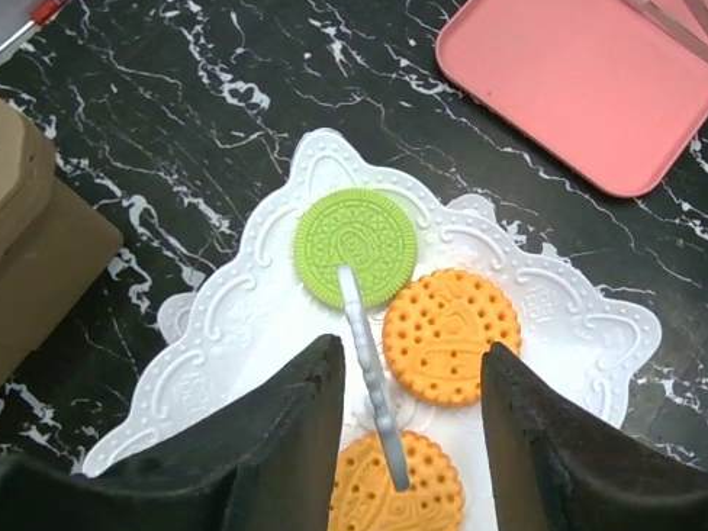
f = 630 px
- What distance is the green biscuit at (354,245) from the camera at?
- 224 mm
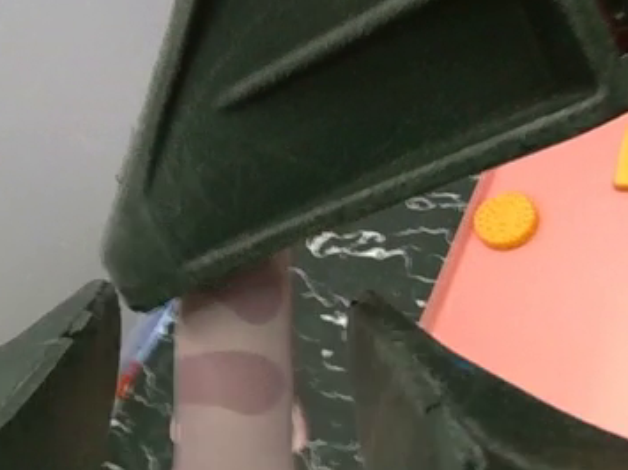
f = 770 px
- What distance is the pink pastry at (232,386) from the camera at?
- 129 mm
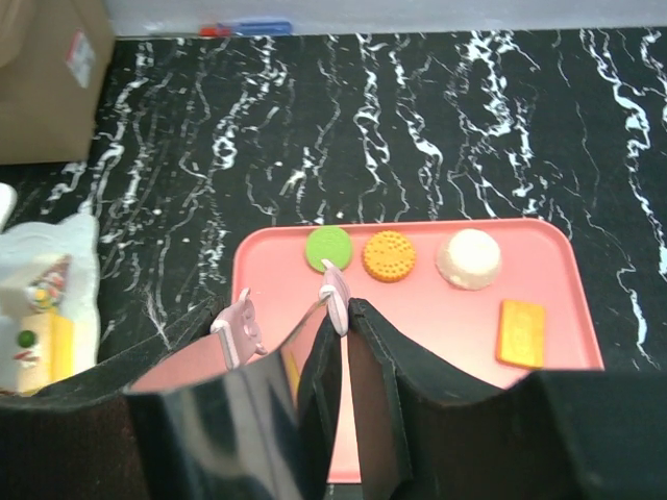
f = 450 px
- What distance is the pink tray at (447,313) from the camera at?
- 404 mm
